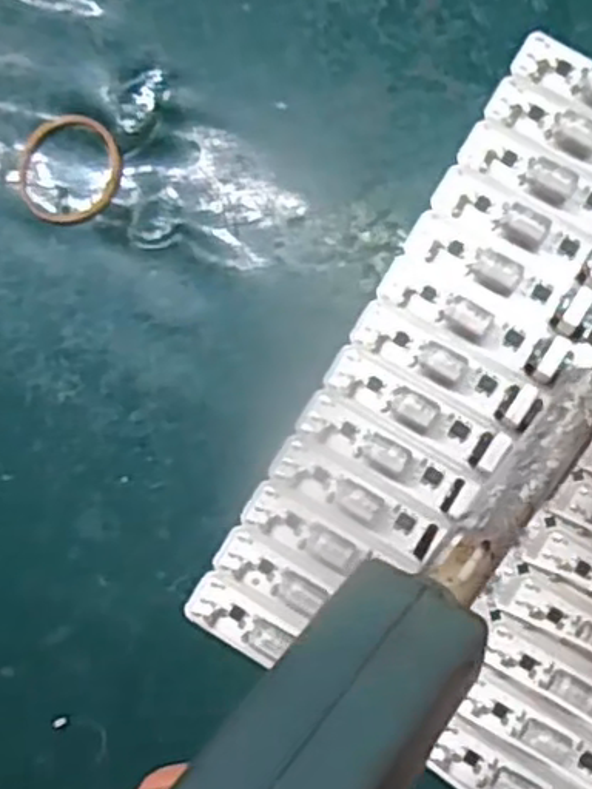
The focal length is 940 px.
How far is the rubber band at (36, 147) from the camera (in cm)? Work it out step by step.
Endpoints: (69, 113), (69, 226)
True size ~ 3.3 cm
Size in the image = 226 - 113 = 113 px
Distance from the camera = focal length * true size / size in the image = 940 * 3.3 / 113 = 27.5 cm
